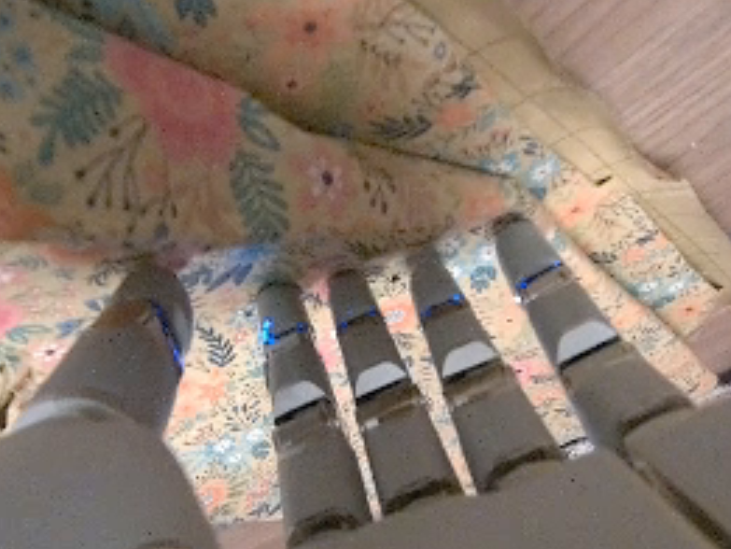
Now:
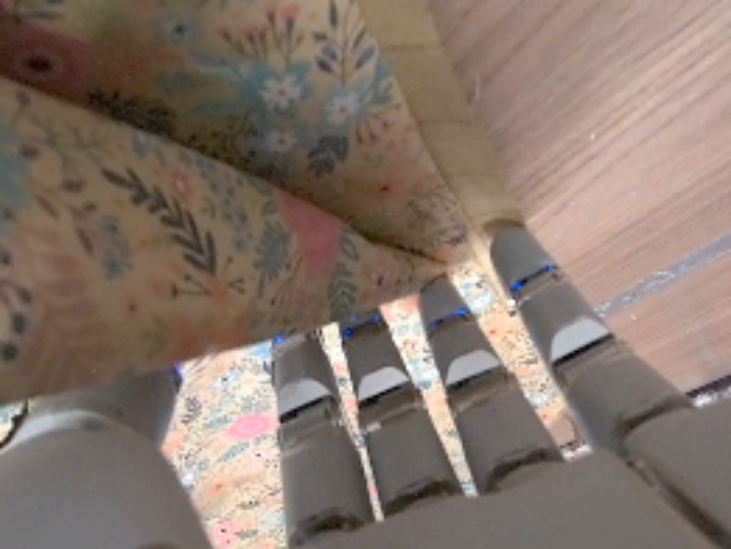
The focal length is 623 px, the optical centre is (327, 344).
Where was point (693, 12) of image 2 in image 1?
[608, 111]
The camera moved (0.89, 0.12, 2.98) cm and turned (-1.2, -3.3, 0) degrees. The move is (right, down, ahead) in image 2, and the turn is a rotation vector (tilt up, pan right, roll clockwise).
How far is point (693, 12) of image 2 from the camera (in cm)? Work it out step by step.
Same point in image 1: (608, 111)
Lens distortion: small, but non-square pixels can throw off triangulation
Estimated depth: about 11.1 cm
